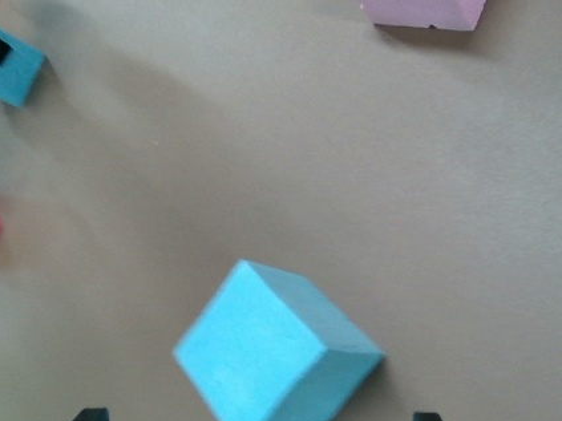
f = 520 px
1. Let me know the depth of the block seen at (x=274, y=353). Use meters.
0.218 metres
2. depth of the spot at pixel (x=366, y=356)
Use meters.
0.238 metres
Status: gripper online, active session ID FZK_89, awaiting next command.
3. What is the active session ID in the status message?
The active session ID is FZK_89.
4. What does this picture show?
A bright blue block sits on a plain greyish-brown surface, with parts of another blue object, a pink-purple block and something red at the edges of the view.
